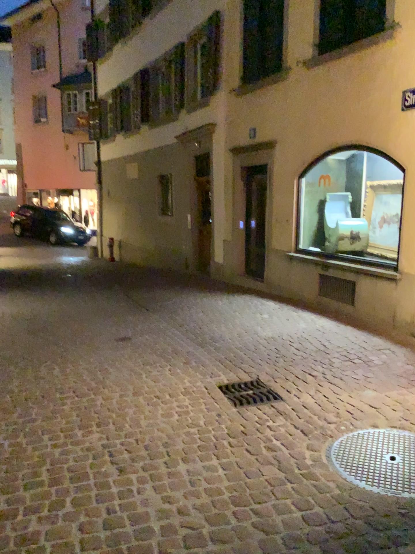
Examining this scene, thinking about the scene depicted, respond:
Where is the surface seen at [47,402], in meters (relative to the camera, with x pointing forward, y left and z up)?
(3.30, 1.15, -0.95)

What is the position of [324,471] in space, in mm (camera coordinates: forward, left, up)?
(2424, -623, -1062)

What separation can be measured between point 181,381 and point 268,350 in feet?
3.59

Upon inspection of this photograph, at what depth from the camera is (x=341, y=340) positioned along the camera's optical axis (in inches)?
187

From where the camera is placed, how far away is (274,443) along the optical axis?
8.95ft

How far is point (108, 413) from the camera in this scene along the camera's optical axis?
313 cm

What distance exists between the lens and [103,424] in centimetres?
296

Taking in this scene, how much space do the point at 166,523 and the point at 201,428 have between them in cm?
92

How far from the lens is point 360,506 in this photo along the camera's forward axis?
84.1 inches

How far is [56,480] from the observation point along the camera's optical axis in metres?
2.31

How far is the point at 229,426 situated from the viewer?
296 cm

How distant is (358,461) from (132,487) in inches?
48.7

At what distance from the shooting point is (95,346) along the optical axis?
15.4 feet

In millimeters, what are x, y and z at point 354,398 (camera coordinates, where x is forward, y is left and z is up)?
(3355, -1084, -932)

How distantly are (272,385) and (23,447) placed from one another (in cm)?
189

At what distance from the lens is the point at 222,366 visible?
4.17 m
